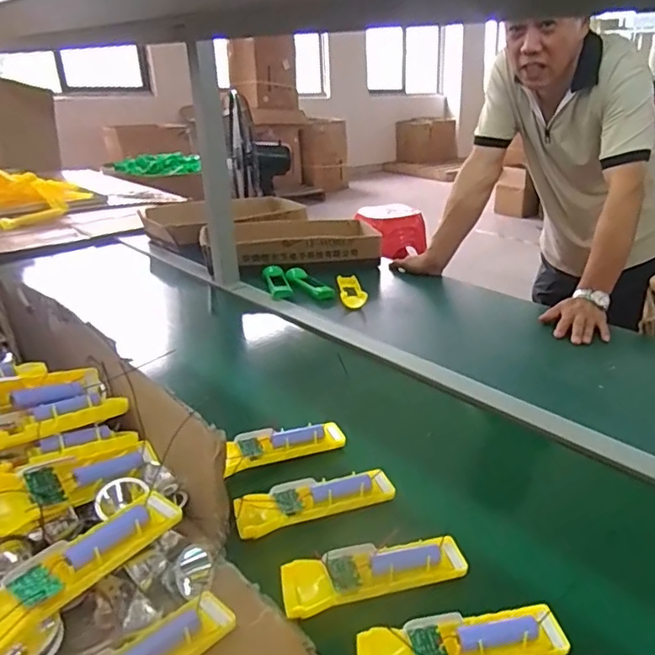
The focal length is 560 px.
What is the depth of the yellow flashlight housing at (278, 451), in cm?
68.1
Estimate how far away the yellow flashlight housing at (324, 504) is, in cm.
58.9
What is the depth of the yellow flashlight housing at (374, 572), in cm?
50.8
